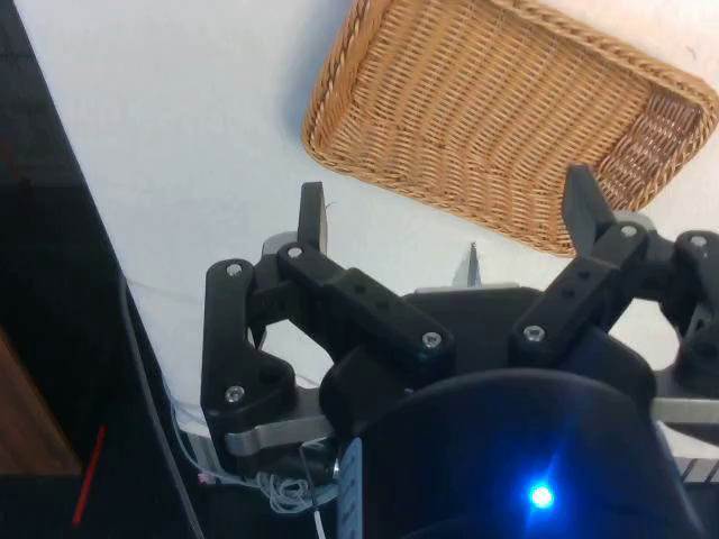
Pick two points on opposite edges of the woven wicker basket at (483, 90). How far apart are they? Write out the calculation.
Actual size ≈ 29.7 cm
Edge pixels: (334, 46), (674, 177)
Size in the image = √((674 - 334)² + (177 - 46)²) = 364 px
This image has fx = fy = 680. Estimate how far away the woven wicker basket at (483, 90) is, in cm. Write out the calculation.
Distance = focal length · actual size / size in the image = 680 · 29.7 / 364 = 55.5 cm
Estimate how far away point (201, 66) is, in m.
0.57
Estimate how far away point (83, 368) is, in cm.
141.5
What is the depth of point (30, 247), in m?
1.61
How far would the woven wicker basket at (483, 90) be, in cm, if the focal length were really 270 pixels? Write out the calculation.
Distance = focal length · actual size / size in the image = 270 · 29.7 / 364 = 22.0 cm
